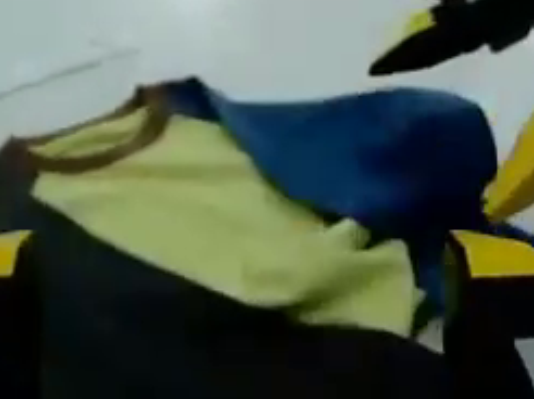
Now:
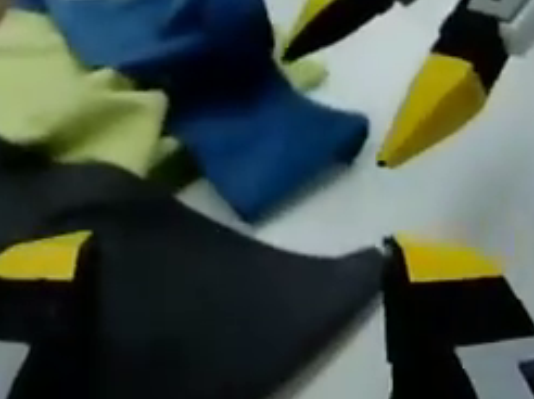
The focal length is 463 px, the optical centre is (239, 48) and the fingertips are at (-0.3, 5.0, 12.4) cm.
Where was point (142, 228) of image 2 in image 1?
out of view
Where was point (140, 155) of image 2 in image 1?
[401, 317]
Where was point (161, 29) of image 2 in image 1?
[368, 158]
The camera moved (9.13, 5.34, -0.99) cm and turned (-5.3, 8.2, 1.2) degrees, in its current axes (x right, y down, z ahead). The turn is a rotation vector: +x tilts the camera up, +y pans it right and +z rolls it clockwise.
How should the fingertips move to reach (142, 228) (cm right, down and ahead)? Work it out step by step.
In image 1: out of view, so can't triangulate
Estimated depth ~ 16.8 cm
Right of the camera ~ -3.8 cm
Down from the camera ~ 7.1 cm
From the fingertips = (right, down, depth) - fingertips = (-3.8, 7.1, 16.8) - (-0.3, 5.0, 12.4) = (-3.5, 2.1, 4.4) cm
Between the fingers? no
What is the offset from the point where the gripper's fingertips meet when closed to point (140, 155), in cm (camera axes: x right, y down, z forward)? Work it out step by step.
In image 1: (401, 317)
Lens distortion: too large to triangulate
Estimated depth ~ 19.6 cm
Right of the camera ~ -4.3 cm
Down from the camera ~ 4.7 cm
From the fingertips = (right, down, depth) - fingertips = (-4.3, 4.7, 19.6) - (-0.3, 5.0, 12.4) = (-4.0, -0.3, 7.2) cm
Between the fingers? no
